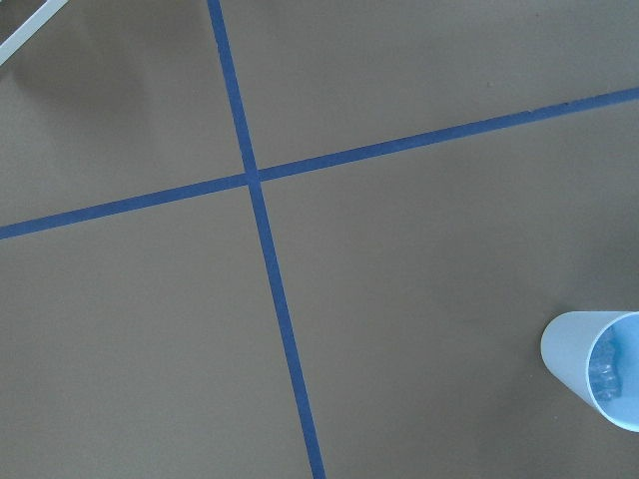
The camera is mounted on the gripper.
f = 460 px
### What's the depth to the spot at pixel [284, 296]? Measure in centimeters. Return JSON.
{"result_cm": 37.6}

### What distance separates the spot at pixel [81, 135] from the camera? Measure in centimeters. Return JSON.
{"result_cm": 37.5}

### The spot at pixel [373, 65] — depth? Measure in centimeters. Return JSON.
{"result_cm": 37.9}

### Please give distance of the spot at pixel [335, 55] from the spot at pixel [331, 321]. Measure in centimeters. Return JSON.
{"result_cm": 21.7}

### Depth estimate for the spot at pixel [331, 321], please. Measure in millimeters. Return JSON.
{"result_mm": 377}

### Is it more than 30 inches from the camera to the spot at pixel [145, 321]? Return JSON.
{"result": false}

